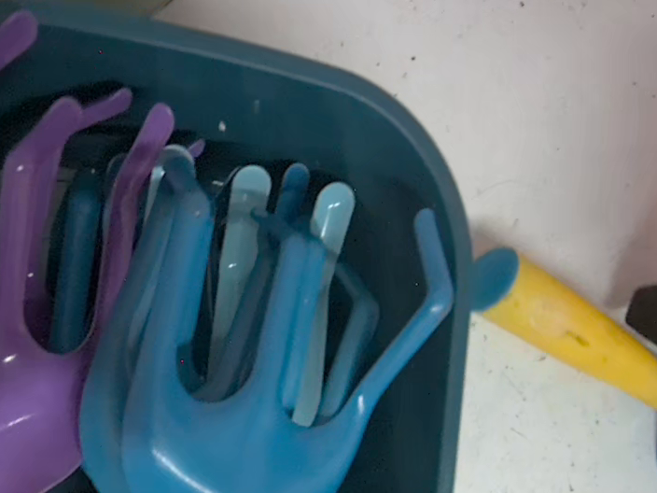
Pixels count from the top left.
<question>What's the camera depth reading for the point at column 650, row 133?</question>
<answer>Its depth is about 319 mm.</answer>
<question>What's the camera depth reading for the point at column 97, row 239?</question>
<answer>Its depth is about 160 mm.</answer>
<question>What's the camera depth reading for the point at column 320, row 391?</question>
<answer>Its depth is about 175 mm.</answer>
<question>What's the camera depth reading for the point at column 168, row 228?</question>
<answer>Its depth is about 145 mm.</answer>
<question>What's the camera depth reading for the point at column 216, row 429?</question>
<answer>Its depth is about 146 mm.</answer>
